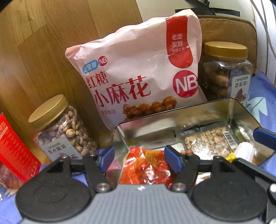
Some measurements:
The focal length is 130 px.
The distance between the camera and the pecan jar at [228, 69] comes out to seventeen centimetres.
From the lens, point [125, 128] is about twenty-one centimetres away.
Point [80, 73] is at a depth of nineteen centimetres.
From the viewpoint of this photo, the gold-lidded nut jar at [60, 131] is eighteen centimetres away.
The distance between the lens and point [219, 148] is seventeen centimetres.
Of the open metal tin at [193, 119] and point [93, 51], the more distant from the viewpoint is the open metal tin at [193, 119].
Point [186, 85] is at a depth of eighteen centimetres.
